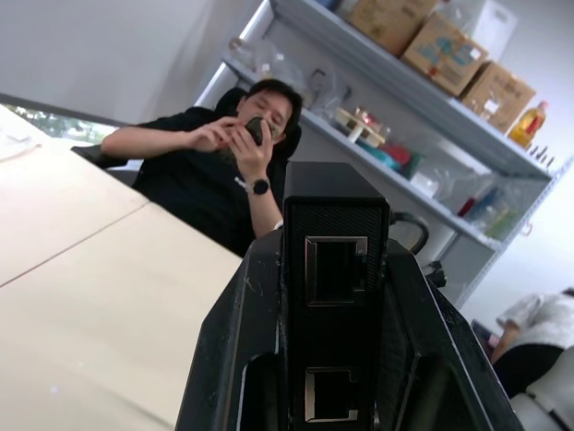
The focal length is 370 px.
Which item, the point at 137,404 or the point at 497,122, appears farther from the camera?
the point at 497,122

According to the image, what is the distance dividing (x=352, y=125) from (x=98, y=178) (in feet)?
3.837

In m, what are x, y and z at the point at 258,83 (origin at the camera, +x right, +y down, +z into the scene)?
(-0.086, -0.402, 1.106)

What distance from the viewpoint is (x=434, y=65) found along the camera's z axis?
57.30 inches

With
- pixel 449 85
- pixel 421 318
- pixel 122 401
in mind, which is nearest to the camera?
pixel 421 318

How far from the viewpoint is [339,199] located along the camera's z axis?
0.071 meters

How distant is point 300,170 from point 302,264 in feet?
0.103

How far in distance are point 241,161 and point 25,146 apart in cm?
41.4

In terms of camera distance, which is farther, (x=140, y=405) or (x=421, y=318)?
(x=140, y=405)

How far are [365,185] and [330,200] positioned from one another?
15 millimetres

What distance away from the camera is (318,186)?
7.9cm

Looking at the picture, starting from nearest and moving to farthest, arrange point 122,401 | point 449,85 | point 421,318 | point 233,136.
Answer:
point 421,318 < point 122,401 < point 233,136 < point 449,85

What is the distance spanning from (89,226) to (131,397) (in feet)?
0.947

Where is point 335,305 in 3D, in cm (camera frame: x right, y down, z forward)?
(1.0, 1.8, 7.3)

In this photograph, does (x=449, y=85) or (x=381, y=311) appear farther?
(x=449, y=85)

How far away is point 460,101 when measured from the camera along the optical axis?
1.540 meters

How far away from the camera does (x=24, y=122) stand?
0.677 metres

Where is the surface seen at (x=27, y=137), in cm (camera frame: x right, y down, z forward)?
(-45.7, -13.8, 63.2)

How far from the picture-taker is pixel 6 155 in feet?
1.772

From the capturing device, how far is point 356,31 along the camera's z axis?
1474 millimetres

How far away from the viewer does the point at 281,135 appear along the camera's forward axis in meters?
1.129

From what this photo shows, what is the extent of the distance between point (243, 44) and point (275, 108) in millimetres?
617

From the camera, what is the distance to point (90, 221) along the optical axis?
0.524 meters
